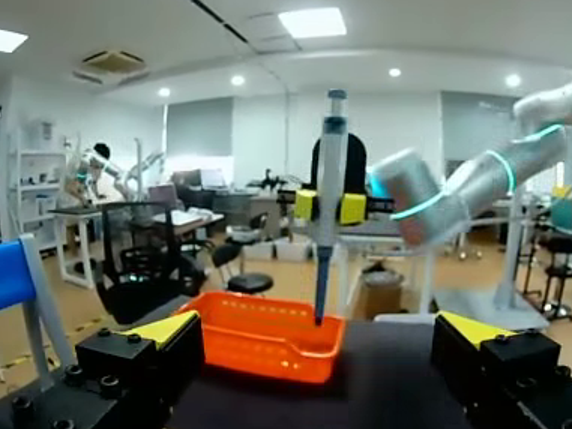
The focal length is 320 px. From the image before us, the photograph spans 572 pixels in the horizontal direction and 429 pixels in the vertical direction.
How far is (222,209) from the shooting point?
17.601 feet

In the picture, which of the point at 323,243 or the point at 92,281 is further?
the point at 92,281

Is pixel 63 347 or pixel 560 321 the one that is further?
pixel 560 321

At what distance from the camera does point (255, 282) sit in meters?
2.098

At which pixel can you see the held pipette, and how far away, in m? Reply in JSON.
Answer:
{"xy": [331, 200], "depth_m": 0.278}

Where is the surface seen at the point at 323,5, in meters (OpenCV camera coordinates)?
(0.305, -1.908, 2.441)

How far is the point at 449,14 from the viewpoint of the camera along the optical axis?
2271 millimetres

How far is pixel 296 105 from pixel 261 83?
31.54 inches

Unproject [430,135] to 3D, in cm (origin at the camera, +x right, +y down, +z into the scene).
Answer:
(235.4, -128.9, 474.1)

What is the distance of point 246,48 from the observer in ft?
11.641

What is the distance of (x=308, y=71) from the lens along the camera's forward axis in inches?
165.42

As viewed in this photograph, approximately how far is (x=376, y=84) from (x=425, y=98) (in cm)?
88.6

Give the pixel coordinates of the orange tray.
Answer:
(270, 338)

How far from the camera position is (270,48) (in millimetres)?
3559

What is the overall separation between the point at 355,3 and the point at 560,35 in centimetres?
224.6

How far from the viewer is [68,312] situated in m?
2.125

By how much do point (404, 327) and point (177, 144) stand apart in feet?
20.683

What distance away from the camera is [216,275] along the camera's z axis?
3260 millimetres

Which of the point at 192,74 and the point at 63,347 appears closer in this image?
the point at 63,347
